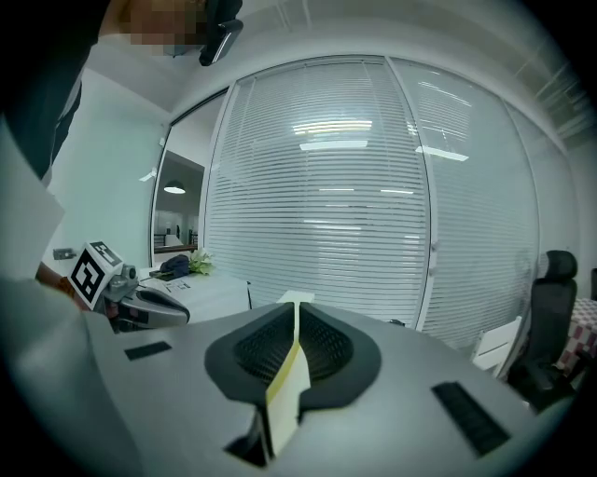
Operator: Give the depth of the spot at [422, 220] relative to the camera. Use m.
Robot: The spot at [422, 220] sits about 0.441 metres away.
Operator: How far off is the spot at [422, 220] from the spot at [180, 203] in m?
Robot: Close to 3.982 metres.
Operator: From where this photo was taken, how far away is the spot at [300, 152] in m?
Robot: 0.582 metres from the camera.
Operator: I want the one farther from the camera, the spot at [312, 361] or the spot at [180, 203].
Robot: The spot at [180, 203] is the farther one.
